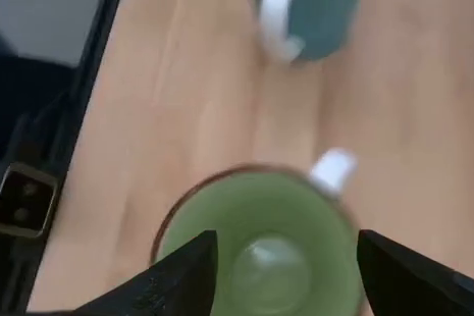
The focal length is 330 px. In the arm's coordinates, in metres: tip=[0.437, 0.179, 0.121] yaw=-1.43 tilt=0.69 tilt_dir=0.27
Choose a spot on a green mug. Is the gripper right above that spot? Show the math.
Green mug: at (253, 207)
Spot straight below the gripper: (295, 269)
Offset right in the picture ≈ -0.017 m
Offset up in the picture ≈ 0.021 m
Picture right, in the arm's axes = (cos(yaw), sin(yaw)) = (cos(-1.43), sin(-1.43)) = (0.140, -0.990)
Picture up, in the arm's axes = (-sin(yaw), cos(yaw)) = (0.990, 0.140)
Move = offset right × picture right + offset up × picture up = -0.017 × (0.140, -0.990) + 0.021 × (0.990, 0.140) = (0.018, 0.020) m
New position = tip + move = (0.437, 0.179) + (0.018, 0.020) = (0.455, 0.199) m
Length of the move = √(0.018² + 0.020²) = 0.027 m
Lined up (within 0.02 m)? 0.027 ≥ 0.02, so no
